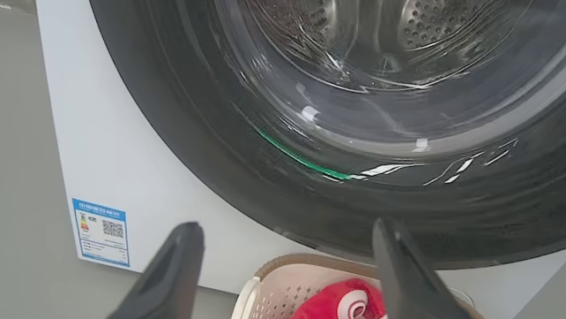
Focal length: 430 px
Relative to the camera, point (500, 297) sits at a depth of 52.8 cm.
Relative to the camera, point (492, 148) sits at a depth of 38.1 cm.
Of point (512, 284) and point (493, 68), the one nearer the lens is point (493, 68).
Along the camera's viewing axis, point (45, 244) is 62.2 cm out.
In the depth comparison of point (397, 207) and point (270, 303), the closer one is point (397, 207).
